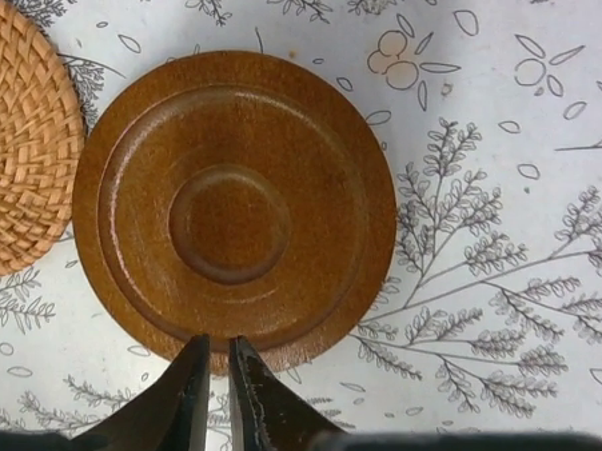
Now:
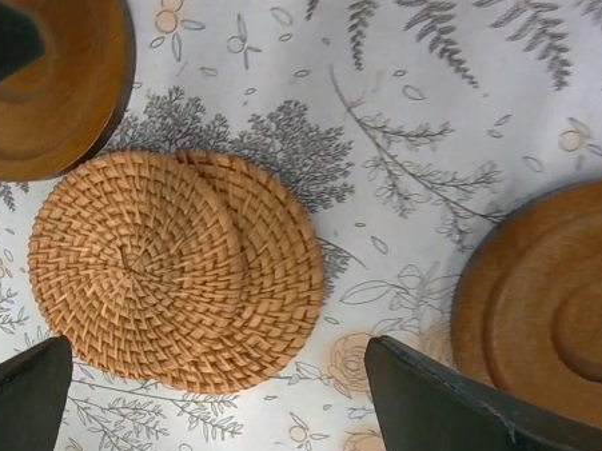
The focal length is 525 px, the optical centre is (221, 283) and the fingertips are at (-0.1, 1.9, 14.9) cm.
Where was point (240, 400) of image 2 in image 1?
[43, 276]
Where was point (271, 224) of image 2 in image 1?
[0, 49]
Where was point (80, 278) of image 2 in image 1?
out of view
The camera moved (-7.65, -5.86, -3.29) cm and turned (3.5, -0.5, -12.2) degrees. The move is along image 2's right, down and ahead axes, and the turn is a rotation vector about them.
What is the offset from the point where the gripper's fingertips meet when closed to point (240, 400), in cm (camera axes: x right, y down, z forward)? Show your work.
Same point in image 1: (43, 276)
Lens distortion: small
Without the rotation = (43, 276) rotated by (-3.5, 0.5, 12.2) degrees = (50, 271)
Disparity in x = 50 - 240 = -190 px
Pixels from centre = 50 - 221 = -171 px
Depth = (focal length * move right - pixels from centre * move ahead) / disparity = (525 * (-7.65) - (-171) * (-3.29)) / (-190) = (-4016.25 - 562.59) / (-190) = -4578.84 / (-190) = 24.1 cm
Right of the camera = (x - centre x) * depth / focal length = (240 - 221) * 24.1 / 525 = 0.9 cm
Down from the camera = (y - centre y) * depth / focal length = (400 - 283) * 24.1 / 525 = 5.4 cm
Offset = (right, down, depth) - fingertips = (0.9, 5.4, 24.1) - (-0.1, 1.9, 14.9) = (1.0, 3.5, 9.2) cm
If I closed now, would that point be between the fingertips? no
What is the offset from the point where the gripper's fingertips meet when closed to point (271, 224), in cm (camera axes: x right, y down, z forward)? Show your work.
Same point in image 1: (0, 49)
Lens distortion: small
Without the rotation = (0, 49) rotated by (-3.5, 0.5, 12.2) degrees = (61, 48)
Disparity in x = 61 - 271 = -210 px
Pixels from centre = 61 - 221 = -160 px
Depth = (focal length * move right - pixels from centre * move ahead) / disparity = (525 * (-7.65) - (-160) * (-3.29)) / (-210) = (-4016.25 - 526.4) / (-210) = -4542.65 / (-210) = 21.6 cm
Right of the camera = (x - centre x) * depth / focal length = (271 - 221) * 21.6 / 525 = 2.1 cm
Down from the camera = (y - centre y) * depth / focal length = (224 - 283) * 21.6 / 525 = -2.4 cm
Offset = (right, down, depth) - fingertips = (2.1, -2.4, 21.6) - (-0.1, 1.9, 14.9) = (2.2, -4.3, 6.7) cm
If I closed now, would that point be between the fingertips? no
